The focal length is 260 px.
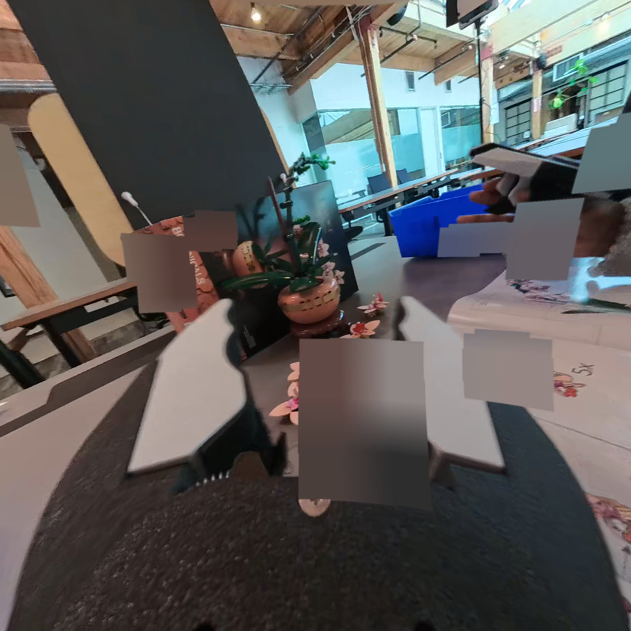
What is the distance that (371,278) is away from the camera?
1.801 feet

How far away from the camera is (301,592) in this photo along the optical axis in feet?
0.130

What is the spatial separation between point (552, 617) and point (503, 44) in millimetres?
7714

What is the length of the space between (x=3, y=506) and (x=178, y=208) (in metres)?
0.370

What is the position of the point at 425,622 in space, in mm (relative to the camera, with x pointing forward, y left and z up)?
(37, -15, -43)

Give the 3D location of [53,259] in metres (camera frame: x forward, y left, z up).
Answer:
(4.872, 4.817, 1.037)

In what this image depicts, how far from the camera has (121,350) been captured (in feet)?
1.817

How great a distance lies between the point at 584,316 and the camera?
0.250 metres

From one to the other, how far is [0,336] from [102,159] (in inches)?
58.56

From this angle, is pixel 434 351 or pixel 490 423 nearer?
pixel 490 423

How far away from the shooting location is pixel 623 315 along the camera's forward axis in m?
0.237

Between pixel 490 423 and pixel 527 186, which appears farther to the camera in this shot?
pixel 527 186

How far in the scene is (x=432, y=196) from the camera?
3880mm

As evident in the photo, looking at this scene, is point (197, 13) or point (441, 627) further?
point (197, 13)

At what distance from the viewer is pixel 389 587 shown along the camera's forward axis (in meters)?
0.040

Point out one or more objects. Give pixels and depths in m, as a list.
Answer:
- open instruction booklet (580, 327): 0.237 m
- blue bin (420, 228): 0.527 m
- black board (153, 102): 0.392 m
- pink pot (309, 300): 0.312 m

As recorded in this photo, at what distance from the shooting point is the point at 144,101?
1.264 feet

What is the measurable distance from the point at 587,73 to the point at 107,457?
8397mm
